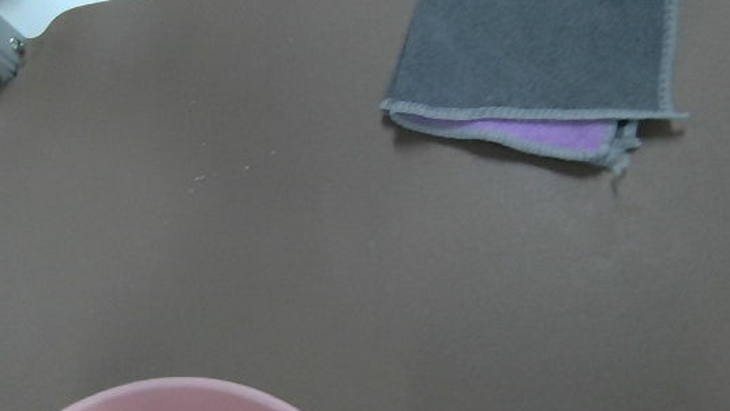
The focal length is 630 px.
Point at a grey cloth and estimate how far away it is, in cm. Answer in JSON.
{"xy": [538, 52], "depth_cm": 30.5}
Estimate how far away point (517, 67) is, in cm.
30.5
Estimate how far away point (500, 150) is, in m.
0.306
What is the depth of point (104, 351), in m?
0.331
